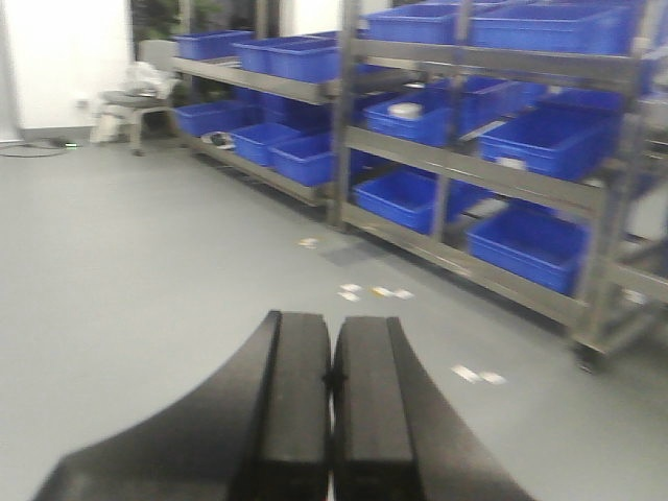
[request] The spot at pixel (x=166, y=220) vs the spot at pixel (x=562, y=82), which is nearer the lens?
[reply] the spot at pixel (x=562, y=82)
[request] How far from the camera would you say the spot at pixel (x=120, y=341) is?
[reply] ~1.71 meters
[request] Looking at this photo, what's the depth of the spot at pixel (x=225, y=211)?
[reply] ~2.88 meters
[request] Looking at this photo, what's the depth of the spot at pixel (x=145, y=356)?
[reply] ~1.64 meters
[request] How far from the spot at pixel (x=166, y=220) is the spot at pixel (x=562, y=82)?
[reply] ~1.94 meters
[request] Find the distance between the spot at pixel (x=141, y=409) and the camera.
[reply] ~1.43 meters
